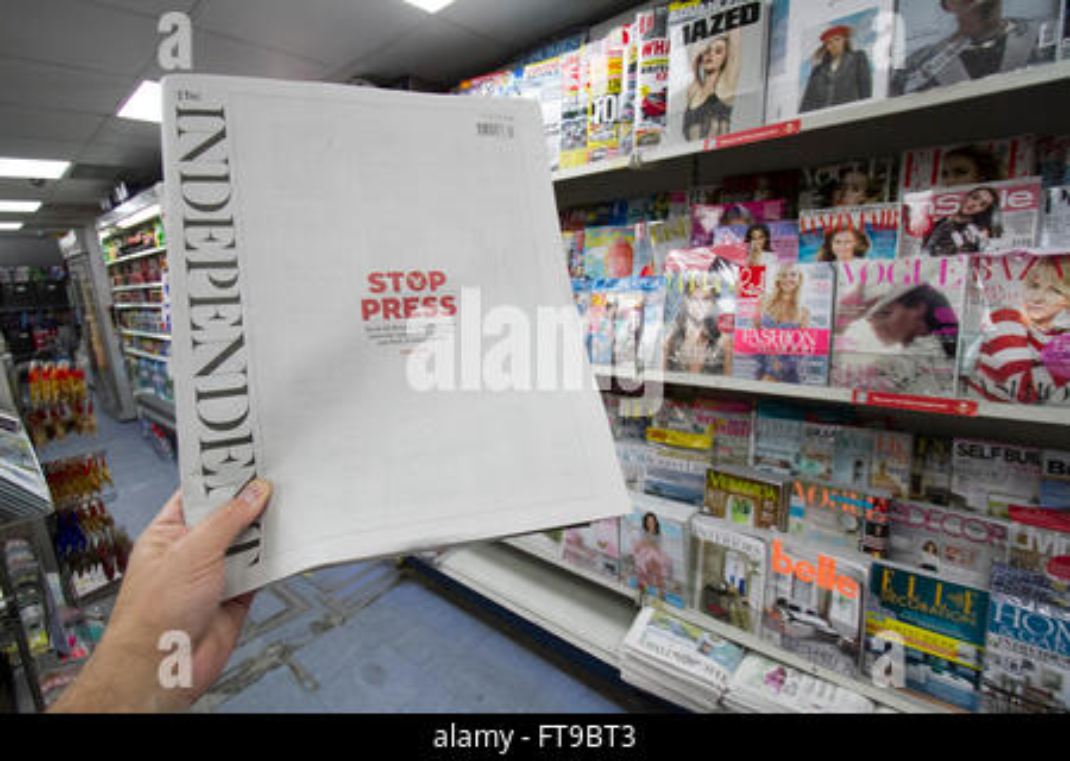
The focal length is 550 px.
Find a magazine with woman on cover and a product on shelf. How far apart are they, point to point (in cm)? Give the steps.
Magazine with woman on cover: at (899, 324), depth ≈ 100.1 cm
Product on shelf: at (926, 633), depth ≈ 108.9 cm
Difference in the image plane ≈ 60.9 cm
Depth difference = 108.9 - 100.1 = 8.8 cm
Total distance = √(difference in the image plane² + depth difference²) = √(60.9² + 8.8²) = 61.5 cm
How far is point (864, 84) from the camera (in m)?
0.999
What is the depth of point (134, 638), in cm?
63.1
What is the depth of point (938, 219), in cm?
107.7
